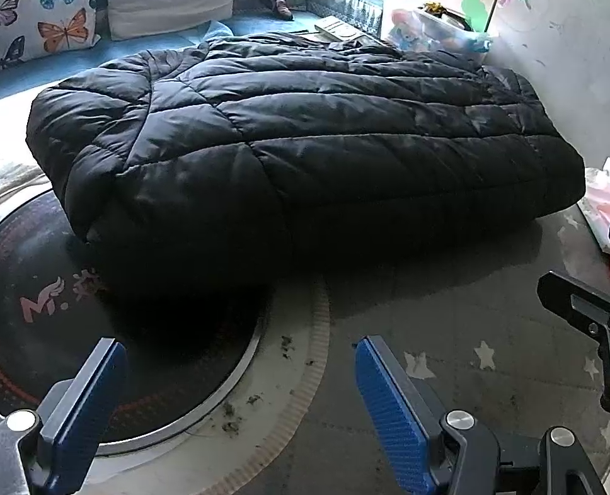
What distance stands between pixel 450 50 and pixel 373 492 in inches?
59.86

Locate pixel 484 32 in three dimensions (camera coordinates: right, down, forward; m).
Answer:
(0.771, -0.851, 1.286)

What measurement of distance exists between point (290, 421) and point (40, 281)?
198 mm

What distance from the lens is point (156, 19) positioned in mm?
1399

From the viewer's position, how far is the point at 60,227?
0.265 meters

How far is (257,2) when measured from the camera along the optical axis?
1.735 m

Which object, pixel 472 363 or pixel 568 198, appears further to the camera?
pixel 568 198

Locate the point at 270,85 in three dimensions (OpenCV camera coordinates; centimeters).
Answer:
(-2.2, -11.2, 25.2)

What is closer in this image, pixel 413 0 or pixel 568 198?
pixel 568 198

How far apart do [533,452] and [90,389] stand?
0.360ft

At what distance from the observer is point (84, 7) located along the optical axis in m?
1.204

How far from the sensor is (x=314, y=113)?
235mm

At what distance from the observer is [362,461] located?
0.635 feet

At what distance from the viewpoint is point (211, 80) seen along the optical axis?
0.831 ft

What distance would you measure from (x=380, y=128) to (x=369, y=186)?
50 millimetres

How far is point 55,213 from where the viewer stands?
0.900 feet

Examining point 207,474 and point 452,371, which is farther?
point 452,371

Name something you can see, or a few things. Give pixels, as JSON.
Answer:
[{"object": "round dark glass hotplate", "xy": [63, 324]}]
